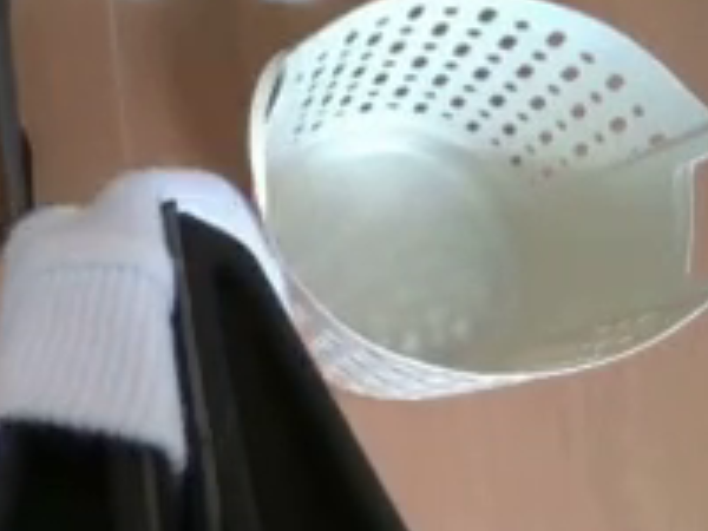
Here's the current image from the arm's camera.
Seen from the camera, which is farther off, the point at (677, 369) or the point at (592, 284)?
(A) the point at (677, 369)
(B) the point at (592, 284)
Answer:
(A) the point at (677, 369)
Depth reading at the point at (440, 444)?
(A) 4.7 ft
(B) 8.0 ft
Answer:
(A) 4.7 ft
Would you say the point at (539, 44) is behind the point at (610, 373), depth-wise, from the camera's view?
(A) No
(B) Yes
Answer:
(A) No
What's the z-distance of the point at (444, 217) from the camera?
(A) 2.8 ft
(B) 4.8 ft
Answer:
(B) 4.8 ft
